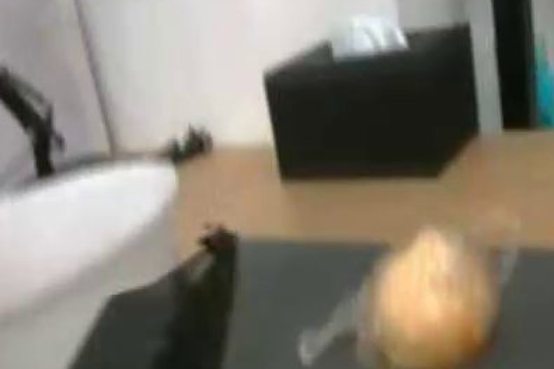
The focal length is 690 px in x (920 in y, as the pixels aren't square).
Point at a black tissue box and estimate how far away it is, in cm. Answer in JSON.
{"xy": [392, 112], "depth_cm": 69.8}
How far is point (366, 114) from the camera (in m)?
0.712
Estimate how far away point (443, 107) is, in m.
0.700
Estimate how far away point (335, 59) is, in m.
0.738
